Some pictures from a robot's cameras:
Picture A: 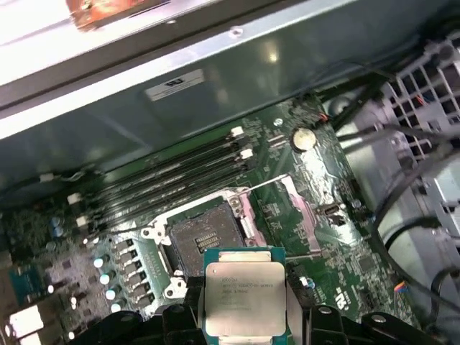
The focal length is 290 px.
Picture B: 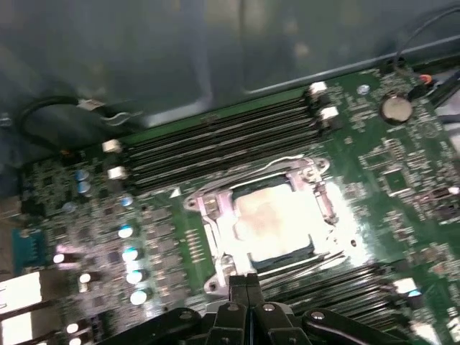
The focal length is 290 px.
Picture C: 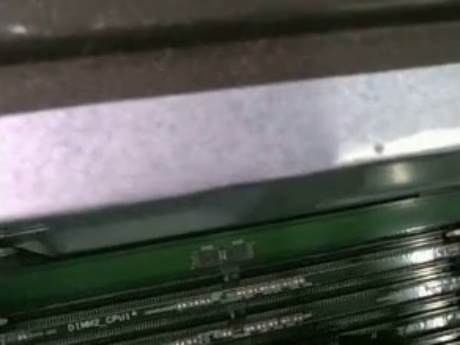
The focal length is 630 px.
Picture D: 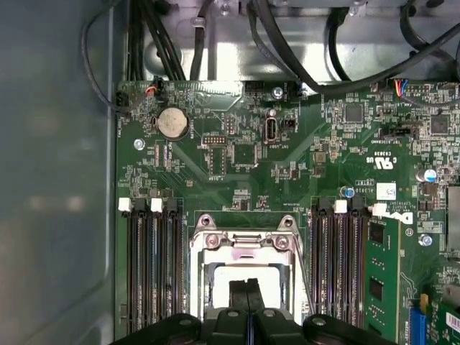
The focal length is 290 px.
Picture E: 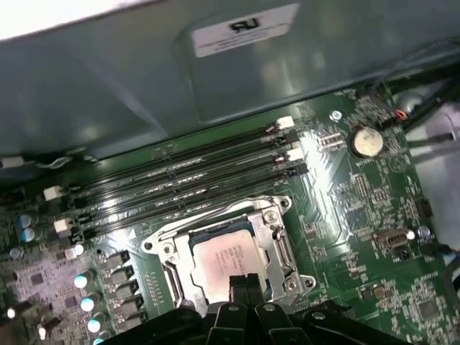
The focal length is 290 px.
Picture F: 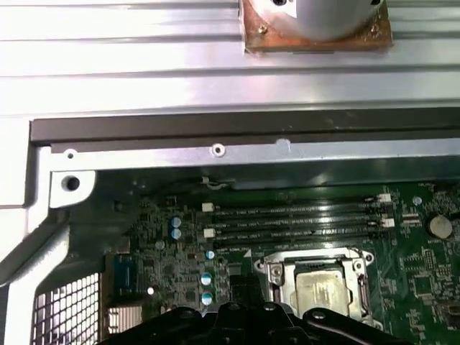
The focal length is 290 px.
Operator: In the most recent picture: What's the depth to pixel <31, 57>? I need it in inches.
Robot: 11.0 inches
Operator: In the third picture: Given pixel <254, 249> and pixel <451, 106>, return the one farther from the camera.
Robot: pixel <254, 249>
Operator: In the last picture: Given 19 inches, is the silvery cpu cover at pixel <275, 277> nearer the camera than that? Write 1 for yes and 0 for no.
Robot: 1
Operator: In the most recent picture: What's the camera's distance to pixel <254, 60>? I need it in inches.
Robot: 11.6 inches
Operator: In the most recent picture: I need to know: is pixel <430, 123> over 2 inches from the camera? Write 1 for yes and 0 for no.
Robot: 1
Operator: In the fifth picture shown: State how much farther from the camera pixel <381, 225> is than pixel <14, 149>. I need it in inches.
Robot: 2.6 inches
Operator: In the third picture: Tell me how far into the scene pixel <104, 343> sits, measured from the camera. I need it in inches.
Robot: 7.1 inches
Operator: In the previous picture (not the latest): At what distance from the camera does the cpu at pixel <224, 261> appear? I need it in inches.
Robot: 7.1 inches
